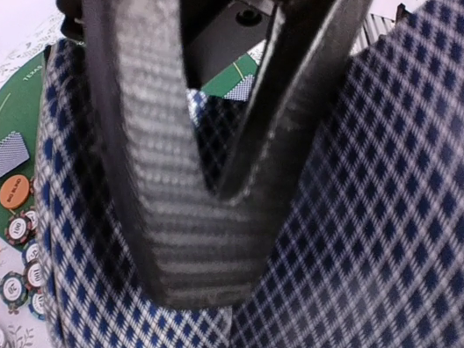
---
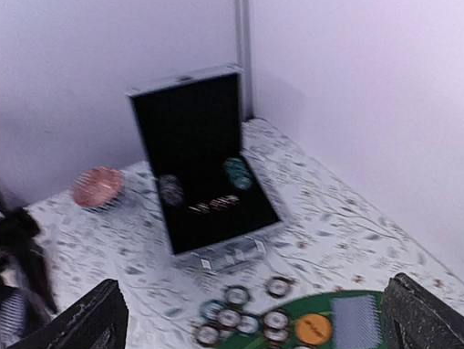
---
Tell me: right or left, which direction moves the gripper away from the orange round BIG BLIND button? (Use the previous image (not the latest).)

right

